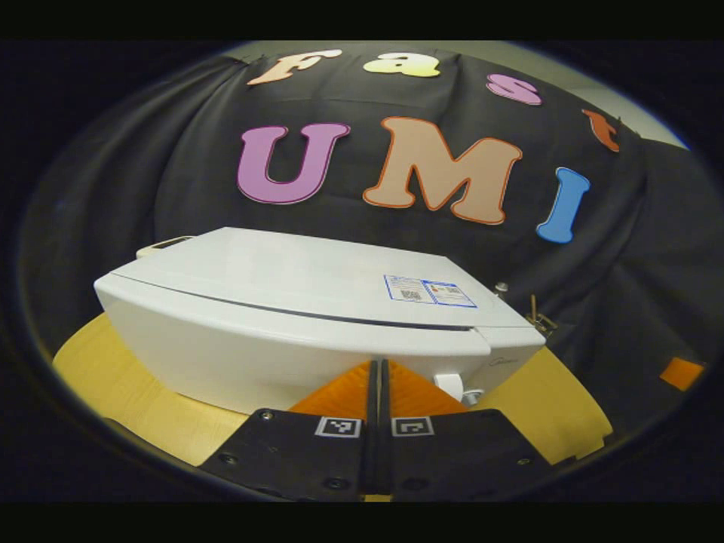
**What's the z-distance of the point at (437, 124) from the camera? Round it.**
48 cm

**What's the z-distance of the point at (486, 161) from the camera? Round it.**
46 cm

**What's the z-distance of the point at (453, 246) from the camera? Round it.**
57 cm

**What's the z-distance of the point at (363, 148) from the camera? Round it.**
54 cm

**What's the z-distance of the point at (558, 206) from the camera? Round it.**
46 cm

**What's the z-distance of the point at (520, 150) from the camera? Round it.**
43 cm

